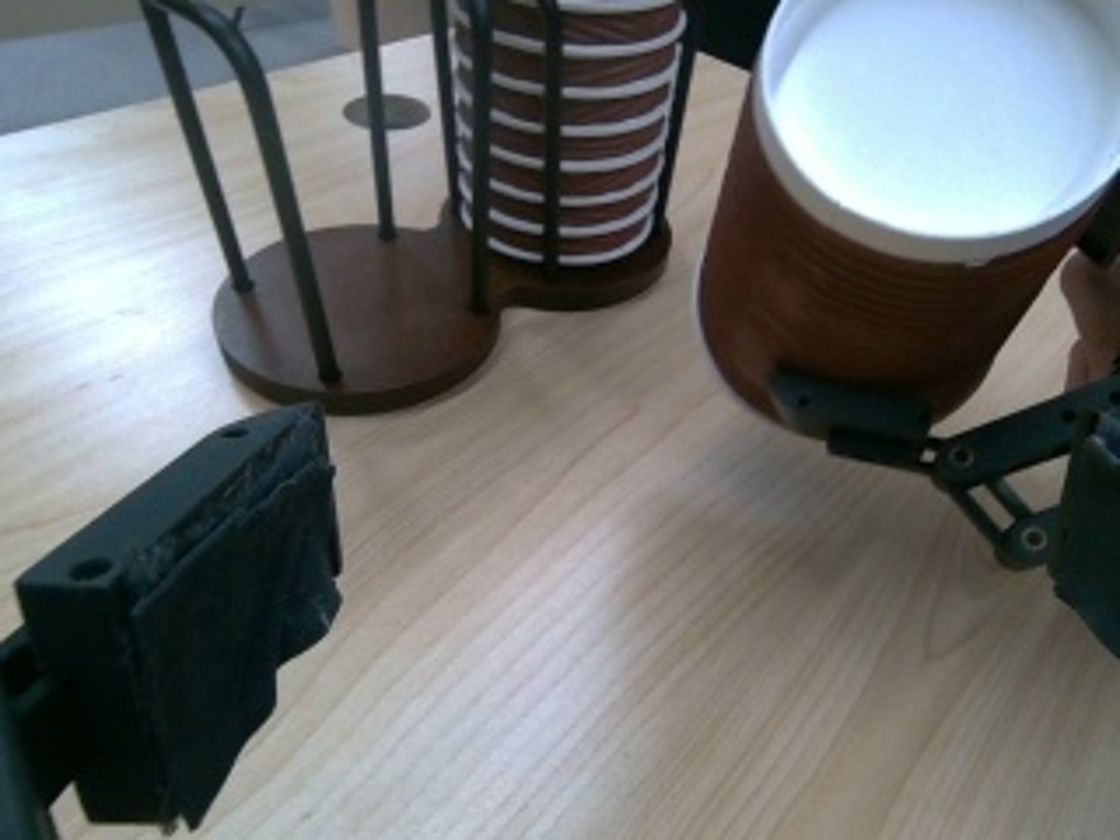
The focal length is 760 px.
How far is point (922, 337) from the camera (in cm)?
15.7
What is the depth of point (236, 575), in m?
0.071
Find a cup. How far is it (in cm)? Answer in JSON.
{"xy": [943, 117], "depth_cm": 13.6}
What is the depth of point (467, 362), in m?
0.283
